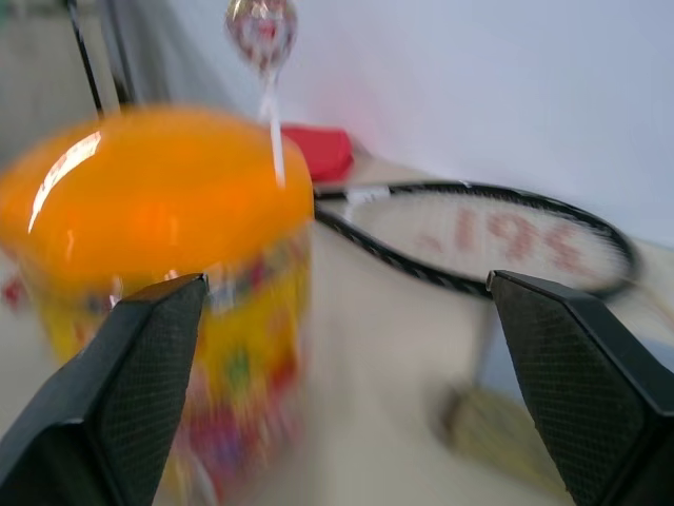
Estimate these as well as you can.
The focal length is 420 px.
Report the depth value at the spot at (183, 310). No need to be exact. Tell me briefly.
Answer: Somewhere near 3in.
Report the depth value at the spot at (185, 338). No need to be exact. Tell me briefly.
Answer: Somewhere near 3in.
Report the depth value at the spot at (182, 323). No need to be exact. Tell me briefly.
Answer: Somewhere near 3in.
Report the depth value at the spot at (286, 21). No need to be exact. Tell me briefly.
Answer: Somewhere near 6in.
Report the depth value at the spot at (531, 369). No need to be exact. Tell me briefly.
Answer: Somewhere near 3in.
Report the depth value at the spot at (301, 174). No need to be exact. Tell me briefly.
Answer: Somewhere near 7in.
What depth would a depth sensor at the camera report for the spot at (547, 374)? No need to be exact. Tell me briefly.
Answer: Looks like 3in.
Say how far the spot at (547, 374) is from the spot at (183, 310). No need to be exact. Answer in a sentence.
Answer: It comes to 3in.
